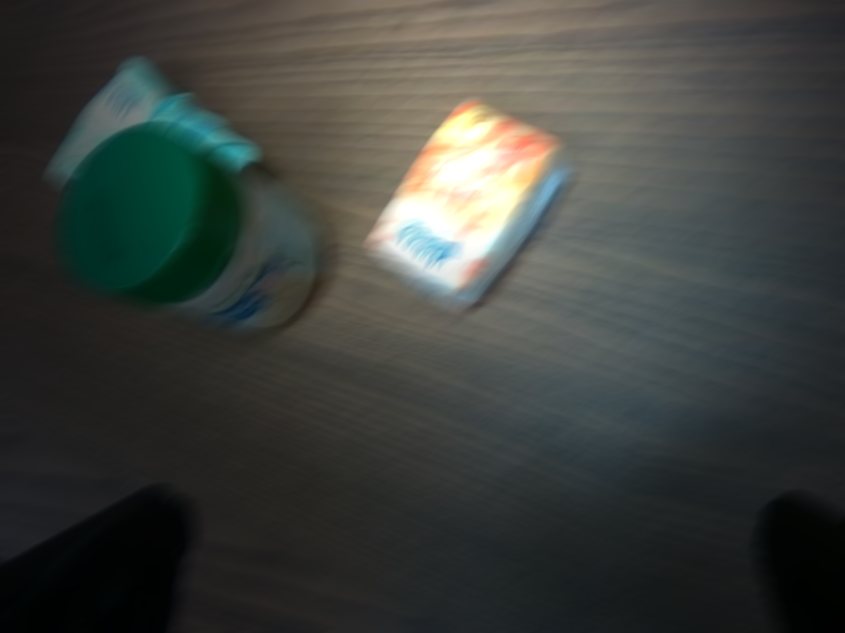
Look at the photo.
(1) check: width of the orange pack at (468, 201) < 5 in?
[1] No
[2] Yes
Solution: [2]
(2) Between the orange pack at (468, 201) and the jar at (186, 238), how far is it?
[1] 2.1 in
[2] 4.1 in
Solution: [2]
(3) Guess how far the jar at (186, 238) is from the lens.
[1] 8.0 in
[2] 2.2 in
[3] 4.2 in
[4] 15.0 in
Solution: [1]
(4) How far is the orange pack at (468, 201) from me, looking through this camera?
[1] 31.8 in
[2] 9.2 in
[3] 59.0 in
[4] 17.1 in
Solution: [2]
